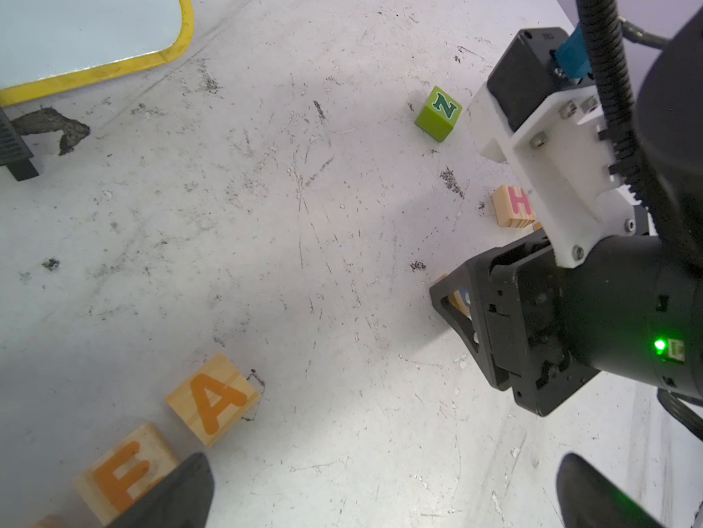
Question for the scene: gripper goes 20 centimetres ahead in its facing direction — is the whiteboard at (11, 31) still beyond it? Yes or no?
no

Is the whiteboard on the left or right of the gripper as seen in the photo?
left

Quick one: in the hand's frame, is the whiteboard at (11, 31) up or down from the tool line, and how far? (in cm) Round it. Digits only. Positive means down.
-11

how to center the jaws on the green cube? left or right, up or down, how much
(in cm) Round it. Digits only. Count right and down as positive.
+4, -7

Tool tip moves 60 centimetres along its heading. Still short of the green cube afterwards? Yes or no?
no

